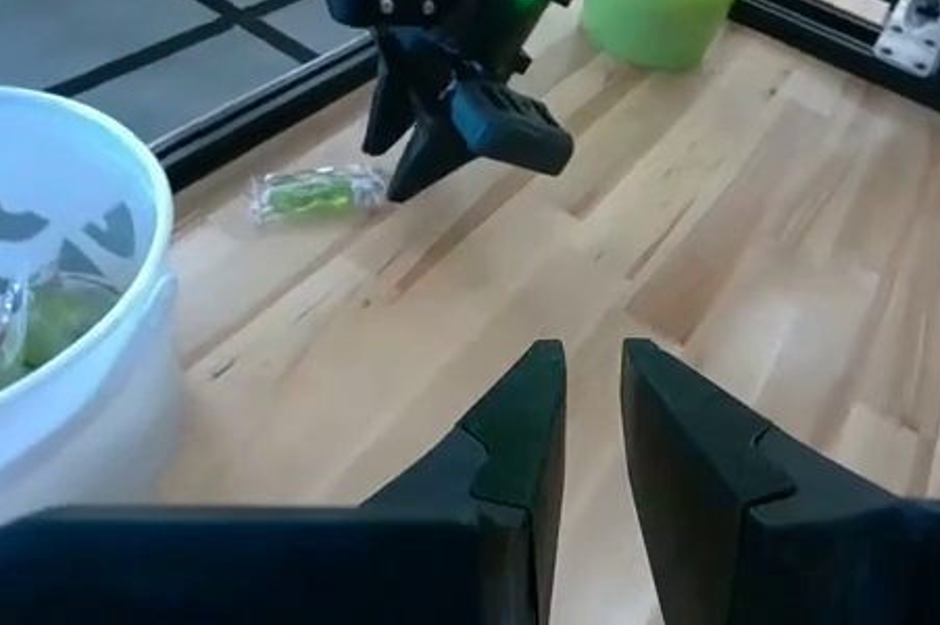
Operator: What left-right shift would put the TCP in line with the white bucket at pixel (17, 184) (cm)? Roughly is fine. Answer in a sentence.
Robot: To be in line with the white bucket, the fingertips should slide 21 cm left.
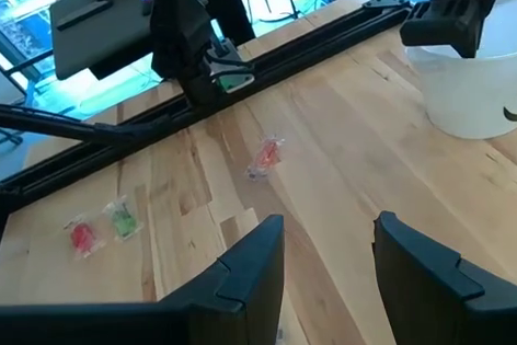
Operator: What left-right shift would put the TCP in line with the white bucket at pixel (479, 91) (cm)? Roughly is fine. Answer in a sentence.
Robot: To be in line with the white bucket, the fingertips should slide 16 cm right.
